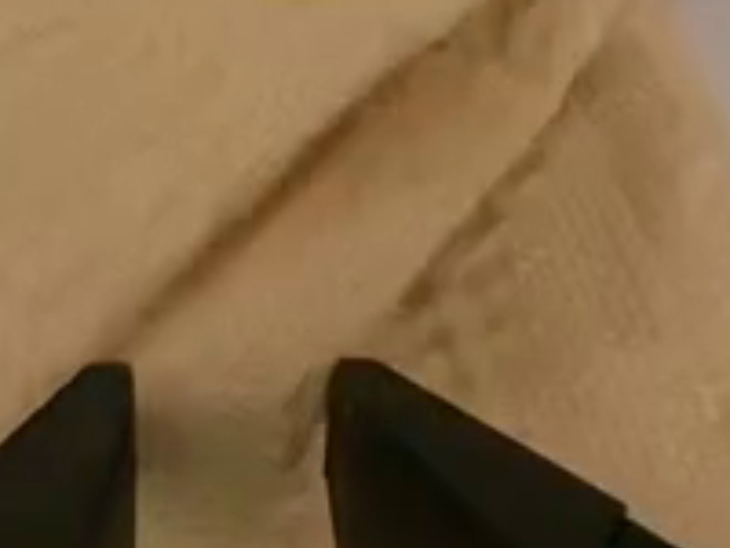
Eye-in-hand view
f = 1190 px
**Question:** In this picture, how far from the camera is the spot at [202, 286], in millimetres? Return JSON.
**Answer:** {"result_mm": 132}

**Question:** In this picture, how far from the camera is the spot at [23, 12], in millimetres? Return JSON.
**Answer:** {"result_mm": 137}

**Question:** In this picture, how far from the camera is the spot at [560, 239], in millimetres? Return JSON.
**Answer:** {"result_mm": 153}

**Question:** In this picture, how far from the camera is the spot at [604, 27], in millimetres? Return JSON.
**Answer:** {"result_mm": 163}

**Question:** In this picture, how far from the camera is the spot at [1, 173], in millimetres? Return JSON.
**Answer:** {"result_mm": 131}

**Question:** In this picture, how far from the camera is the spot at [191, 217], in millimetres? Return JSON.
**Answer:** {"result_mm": 131}

